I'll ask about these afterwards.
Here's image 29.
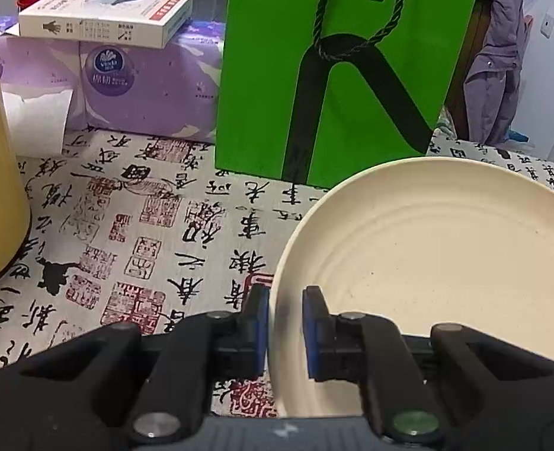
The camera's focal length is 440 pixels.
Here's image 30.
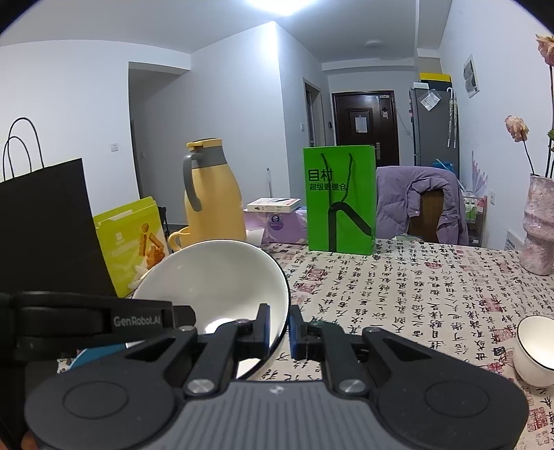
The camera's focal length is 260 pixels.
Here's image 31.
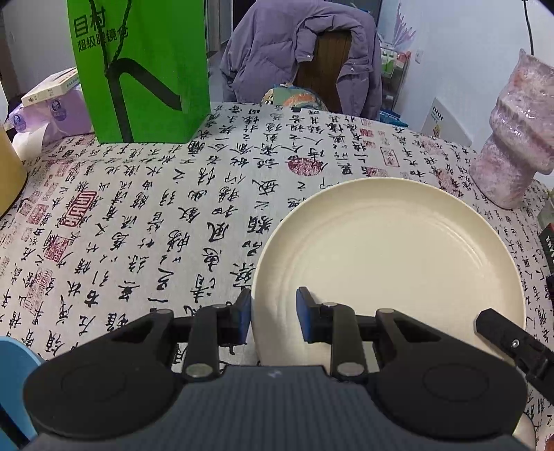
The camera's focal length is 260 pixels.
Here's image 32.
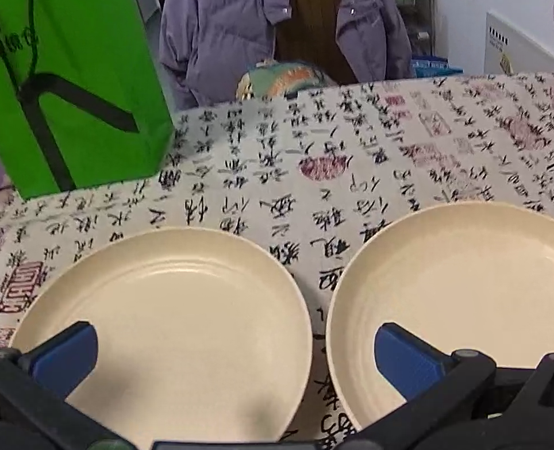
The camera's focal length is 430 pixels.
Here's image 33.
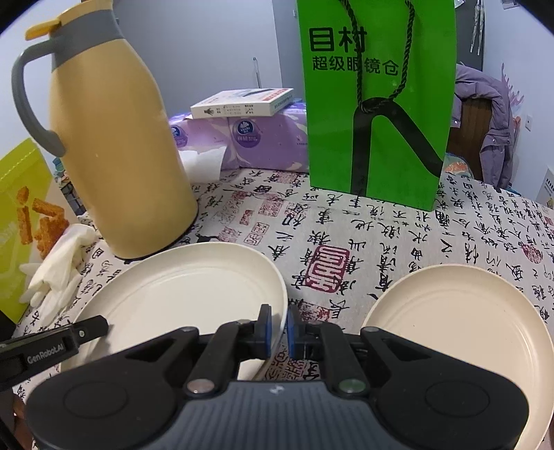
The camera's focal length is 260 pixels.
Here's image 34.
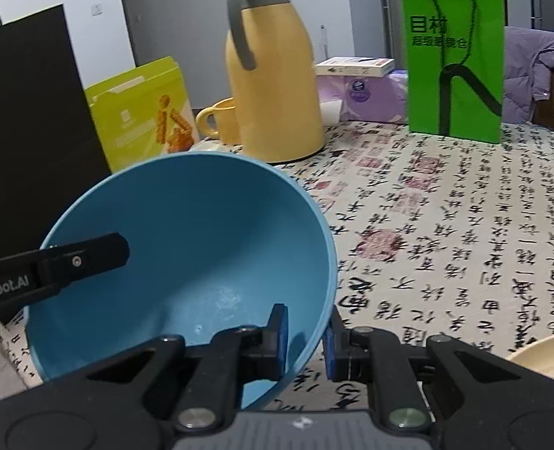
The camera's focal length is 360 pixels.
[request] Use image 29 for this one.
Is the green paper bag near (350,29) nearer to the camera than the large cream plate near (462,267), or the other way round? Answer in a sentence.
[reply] When the large cream plate near (462,267) and the green paper bag near (350,29) are compared by distance to the camera, the closer is the large cream plate.
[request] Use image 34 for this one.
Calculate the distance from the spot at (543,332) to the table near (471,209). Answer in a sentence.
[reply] From the spot at (543,332) to the table near (471,209) it is 196mm.
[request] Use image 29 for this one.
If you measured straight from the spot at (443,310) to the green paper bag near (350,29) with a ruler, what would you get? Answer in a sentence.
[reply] Taking depth into account, the spot at (443,310) and the green paper bag near (350,29) are 201mm apart.
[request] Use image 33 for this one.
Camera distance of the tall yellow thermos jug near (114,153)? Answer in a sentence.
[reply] From where the picture was taken, the tall yellow thermos jug near (114,153) is about 201mm away.
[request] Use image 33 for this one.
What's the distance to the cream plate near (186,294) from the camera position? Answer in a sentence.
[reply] Along the camera's viewing axis, the cream plate near (186,294) is 206mm out.
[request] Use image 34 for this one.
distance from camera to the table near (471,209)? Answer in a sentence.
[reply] The estimated depth of the table near (471,209) from the camera is 390mm.
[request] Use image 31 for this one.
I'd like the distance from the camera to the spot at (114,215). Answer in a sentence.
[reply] The estimated depth of the spot at (114,215) from the camera is 251mm.
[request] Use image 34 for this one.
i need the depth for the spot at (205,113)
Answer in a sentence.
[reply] The distance between the lens and the spot at (205,113) is 709mm.
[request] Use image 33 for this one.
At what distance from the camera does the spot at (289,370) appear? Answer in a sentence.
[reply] The distance between the lens and the spot at (289,370) is 181mm.
